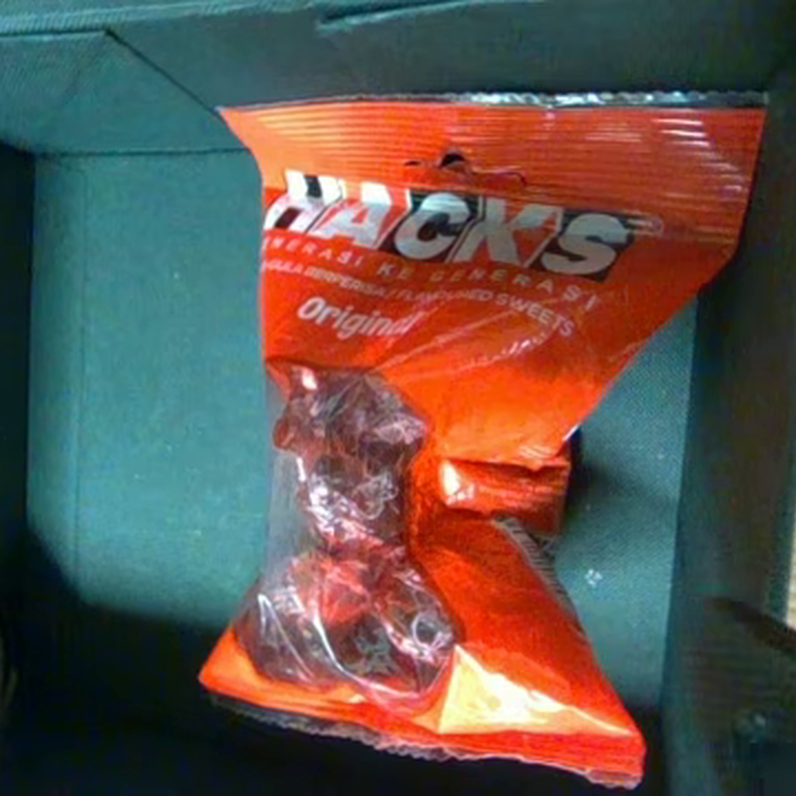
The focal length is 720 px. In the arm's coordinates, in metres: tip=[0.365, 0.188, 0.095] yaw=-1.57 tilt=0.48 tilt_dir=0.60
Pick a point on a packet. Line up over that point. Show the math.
Packet: pixel (452, 443)
Spot straight below the gripper: (406, 560)
Error right in the image ≈ 0.009 m
Error up in the image ≈ 0.023 m
Image right, in the arm's axes = (cos(yaw), sin(yaw)) = (cos(-1.57), sin(-1.57)) = (0.001, -1.000)
Image up, in the arm's axes = (-sin(yaw), cos(yaw)) = (1.000, 0.001)
Move = error right × image right + error up × image up = 0.009 × (0.001, -1.000) + 0.023 × (1.000, 0.001) = (0.023, -0.009) m
New position = tip + move = (0.365, 0.188) + (0.023, -0.009) = (0.388, 0.179) m
Distance to move = √(0.023² + (-0.009)²) = 0.025 m
Lined up before moving (within 0.02 m)? 0.025 ≥ 0.02, so no
